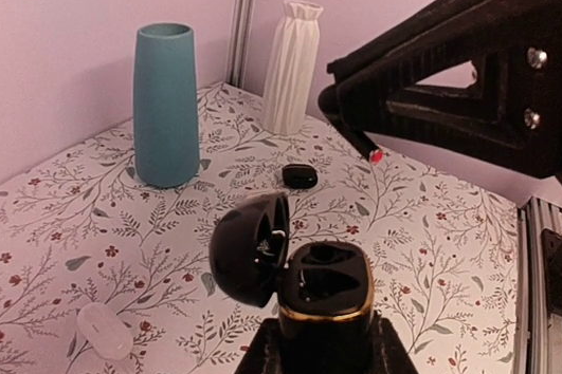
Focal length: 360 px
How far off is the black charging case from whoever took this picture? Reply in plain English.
Around 6.9cm.
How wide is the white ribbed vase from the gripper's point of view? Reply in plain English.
8.0cm, roughly.
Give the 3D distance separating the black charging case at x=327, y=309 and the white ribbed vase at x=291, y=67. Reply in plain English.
55.8cm or so.
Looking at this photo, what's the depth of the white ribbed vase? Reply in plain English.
Depth: 59.5cm.
